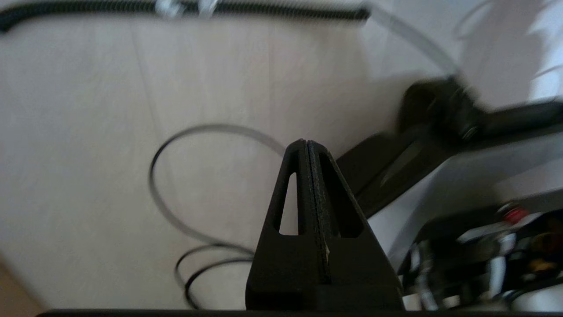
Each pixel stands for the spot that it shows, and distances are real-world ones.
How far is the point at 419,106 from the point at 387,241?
0.263 meters

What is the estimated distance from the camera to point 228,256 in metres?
0.763

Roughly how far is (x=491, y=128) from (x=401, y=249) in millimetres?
192

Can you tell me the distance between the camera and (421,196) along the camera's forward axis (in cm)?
34.8

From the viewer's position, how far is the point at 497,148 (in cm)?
32.4

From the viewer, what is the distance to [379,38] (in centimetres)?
49.9

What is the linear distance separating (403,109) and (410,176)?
0.274 m

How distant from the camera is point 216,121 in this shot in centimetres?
54.2

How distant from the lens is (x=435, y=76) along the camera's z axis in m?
0.550

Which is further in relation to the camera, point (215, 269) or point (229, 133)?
point (215, 269)

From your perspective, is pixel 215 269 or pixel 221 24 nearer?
pixel 221 24

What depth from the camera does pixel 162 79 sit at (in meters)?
0.486

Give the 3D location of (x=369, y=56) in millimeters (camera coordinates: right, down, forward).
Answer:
(156, -187, 513)

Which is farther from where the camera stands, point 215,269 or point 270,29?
point 215,269

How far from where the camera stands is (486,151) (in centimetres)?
32.3

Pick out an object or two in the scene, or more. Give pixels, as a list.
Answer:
- thin black cable (169,215)

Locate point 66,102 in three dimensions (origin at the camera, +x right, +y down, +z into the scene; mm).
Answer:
(-367, -99, 484)

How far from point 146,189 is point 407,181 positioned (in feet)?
1.667
